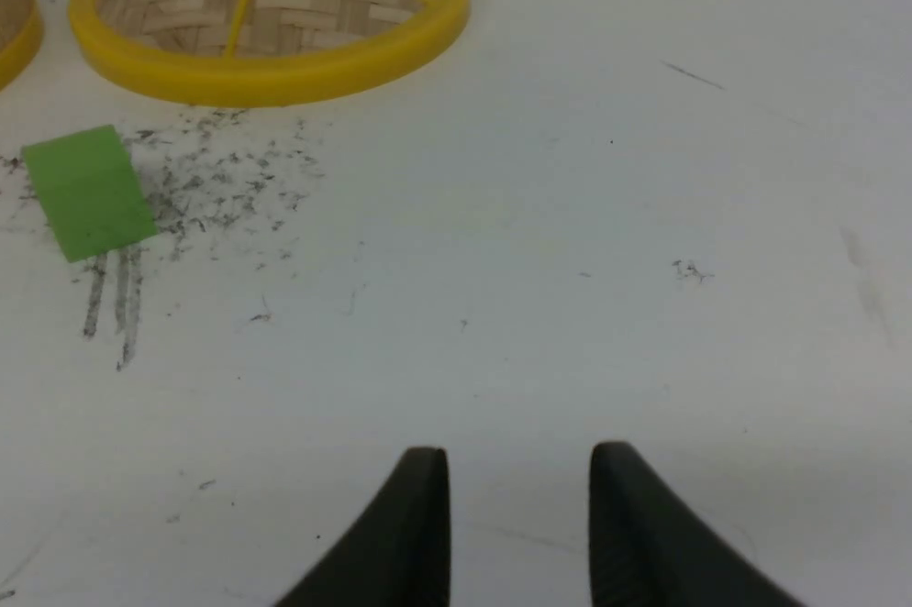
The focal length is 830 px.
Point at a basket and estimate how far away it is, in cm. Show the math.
Position in the image: (215, 26)
Endpoints: (72, 27), (463, 27)
Apparent span = 463 - 72 = 391 px
True span ≈ 20.3 cm
Distance from the camera = focal length × true span / apparent span = 830 × 20.3 / 391 = 43.1 cm
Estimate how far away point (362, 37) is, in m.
0.419
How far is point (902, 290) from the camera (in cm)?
31.0
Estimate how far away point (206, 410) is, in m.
0.271
